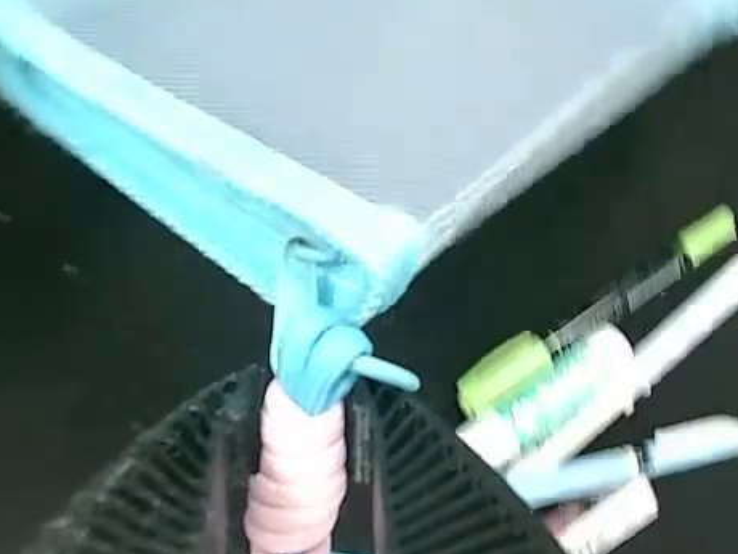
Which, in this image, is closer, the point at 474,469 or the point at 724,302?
the point at 474,469

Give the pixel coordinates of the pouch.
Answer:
(369, 81)

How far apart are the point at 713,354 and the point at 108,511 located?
28.3cm

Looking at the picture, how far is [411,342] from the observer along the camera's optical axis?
282mm

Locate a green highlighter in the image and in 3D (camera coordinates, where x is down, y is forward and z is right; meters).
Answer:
[594, 323], at (0.019, 0.299, 0.093)

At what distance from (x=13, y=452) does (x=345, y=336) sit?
7.01 inches

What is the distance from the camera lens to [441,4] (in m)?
0.244

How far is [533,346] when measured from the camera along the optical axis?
29.3 cm

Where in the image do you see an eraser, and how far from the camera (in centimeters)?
[610, 519], 30.4 centimeters

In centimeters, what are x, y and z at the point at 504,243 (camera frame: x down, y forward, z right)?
(-1.3, 28.9, 5.4)

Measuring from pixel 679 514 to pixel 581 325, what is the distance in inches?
3.79

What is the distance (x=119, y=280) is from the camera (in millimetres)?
254

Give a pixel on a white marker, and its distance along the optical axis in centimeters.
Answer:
(690, 313), 30.8 centimeters

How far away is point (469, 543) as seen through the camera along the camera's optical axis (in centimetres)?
9.4

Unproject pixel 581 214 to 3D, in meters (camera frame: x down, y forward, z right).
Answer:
(-0.025, 0.296, 0.086)

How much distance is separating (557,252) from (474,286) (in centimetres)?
3.8

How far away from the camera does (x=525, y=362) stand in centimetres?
29.3

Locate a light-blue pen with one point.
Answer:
(650, 458)

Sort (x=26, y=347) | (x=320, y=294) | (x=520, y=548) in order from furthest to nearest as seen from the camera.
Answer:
(x=26, y=347)
(x=320, y=294)
(x=520, y=548)

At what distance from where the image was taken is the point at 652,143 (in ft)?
0.989

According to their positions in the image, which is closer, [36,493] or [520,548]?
[520,548]

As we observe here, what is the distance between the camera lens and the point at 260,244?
0.151 m
